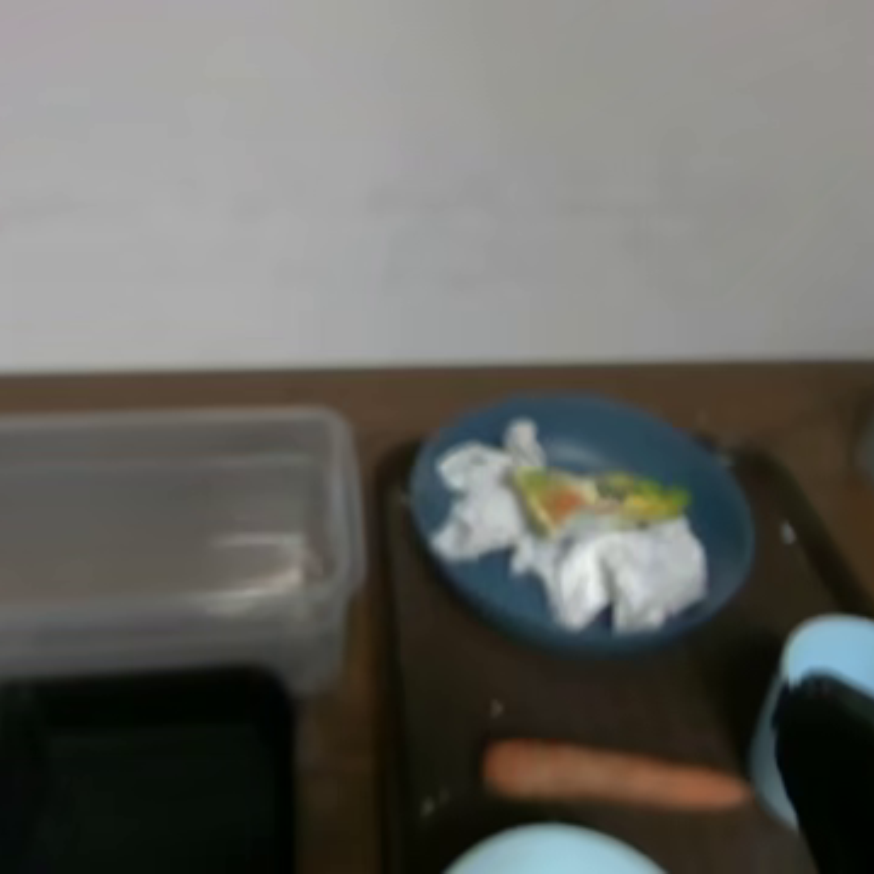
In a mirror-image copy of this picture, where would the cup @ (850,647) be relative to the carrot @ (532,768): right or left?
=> left
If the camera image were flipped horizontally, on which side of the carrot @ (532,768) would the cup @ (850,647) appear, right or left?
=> left
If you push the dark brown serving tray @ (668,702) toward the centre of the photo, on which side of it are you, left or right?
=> right
